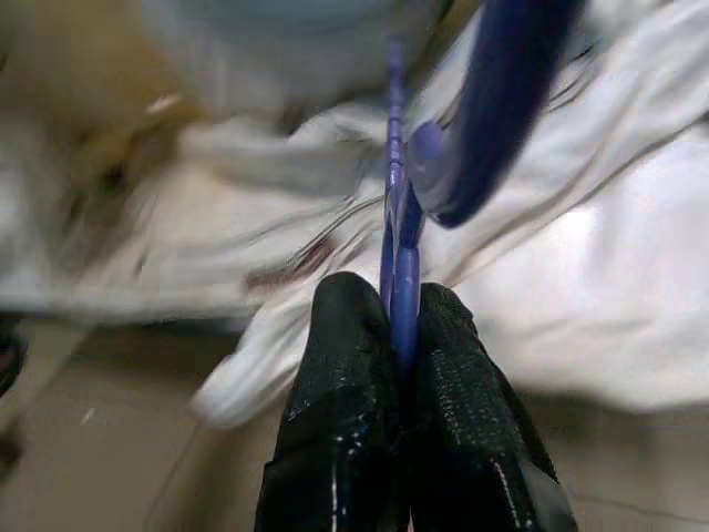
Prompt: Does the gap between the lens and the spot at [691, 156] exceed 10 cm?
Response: yes

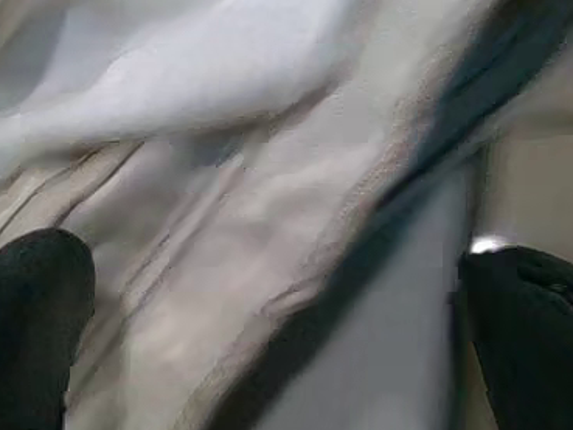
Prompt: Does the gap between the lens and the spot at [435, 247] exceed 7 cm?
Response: yes

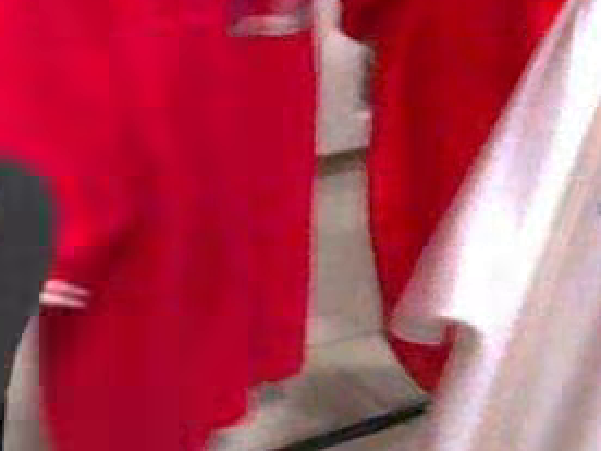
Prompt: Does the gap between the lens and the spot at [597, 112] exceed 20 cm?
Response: yes

